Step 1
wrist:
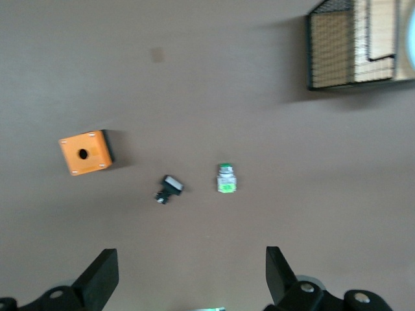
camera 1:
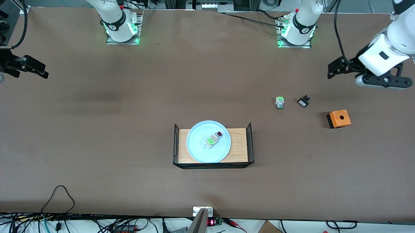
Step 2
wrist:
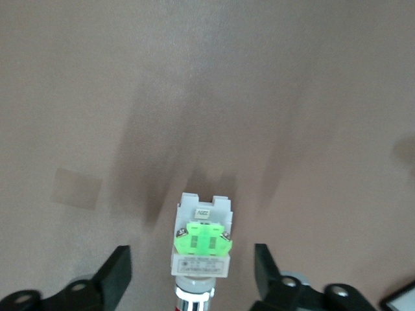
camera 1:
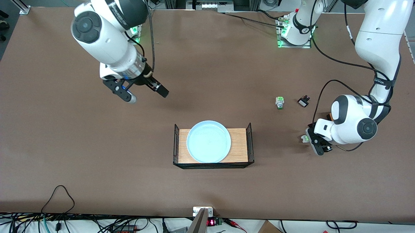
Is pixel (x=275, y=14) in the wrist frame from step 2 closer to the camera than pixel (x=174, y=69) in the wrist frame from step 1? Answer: yes
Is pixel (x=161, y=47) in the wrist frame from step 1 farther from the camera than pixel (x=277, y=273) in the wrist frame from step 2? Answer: yes
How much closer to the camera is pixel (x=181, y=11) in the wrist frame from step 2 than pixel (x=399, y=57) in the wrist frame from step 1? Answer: 0.221 m
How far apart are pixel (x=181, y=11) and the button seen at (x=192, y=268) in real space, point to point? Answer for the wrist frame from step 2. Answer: 0.171 m
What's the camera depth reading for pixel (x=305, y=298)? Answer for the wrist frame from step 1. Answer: 0.098 m
